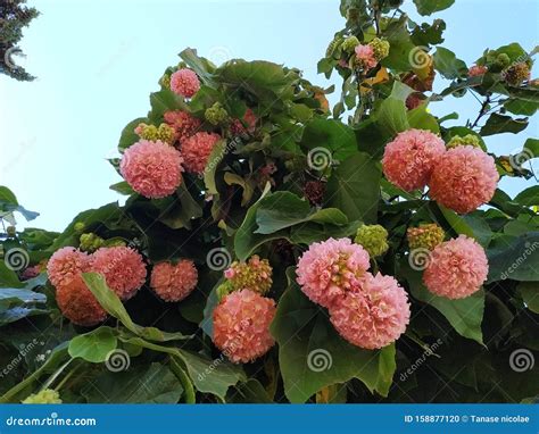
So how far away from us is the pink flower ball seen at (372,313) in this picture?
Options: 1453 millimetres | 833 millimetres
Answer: 1453 millimetres
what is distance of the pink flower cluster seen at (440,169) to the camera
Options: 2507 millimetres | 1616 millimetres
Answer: 1616 millimetres
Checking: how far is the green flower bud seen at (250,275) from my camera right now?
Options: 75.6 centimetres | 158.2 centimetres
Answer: 158.2 centimetres
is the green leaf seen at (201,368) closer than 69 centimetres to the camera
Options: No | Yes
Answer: No
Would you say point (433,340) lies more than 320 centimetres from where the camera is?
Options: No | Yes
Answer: No
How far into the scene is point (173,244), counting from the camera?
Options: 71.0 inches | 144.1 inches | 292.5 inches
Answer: 71.0 inches
